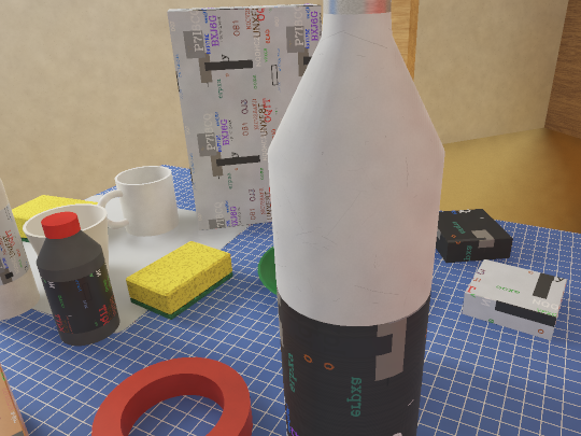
Q1. Estimate the distance between the camera and the box seen at [238, 99]. [centimetres] Return JSON.
A1. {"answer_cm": 62.5}

Q2. How far back from the lens is the spot at pixel [303, 172] (centimetres)? Return JSON.
A2. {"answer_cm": 21.5}

Q3. Okay, how far behind the bottle seen at [76, 281] does the mug seen at [144, 201] sit (centimetres)? Return JSON.
A3. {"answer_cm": 21.1}

Q4. How far off is the spot at pixel [11, 109] from whoever took this picture (centimetres)? Return JSON.
A4. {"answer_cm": 256.1}

Q5. Find the distance between the spot at pixel [246, 210] and the camera. [centimetres] Return JSON.
A5. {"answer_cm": 69.1}

Q6. I need to know which of the spot at pixel [200, 382] and the spot at pixel [225, 276] is farther from the camera. Return JSON.
A6. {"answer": "spot at pixel [225, 276]"}

Q7. Does the spot at pixel [57, 92] fall at a range of less than 520 cm from the camera? Return JSON.
A7. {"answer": true}

Q8. Please determine how far apart the spot at pixel [57, 92] and the mug seen at [144, 201] are. [centimetres] Return JSON.
A8. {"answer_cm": 227.7}

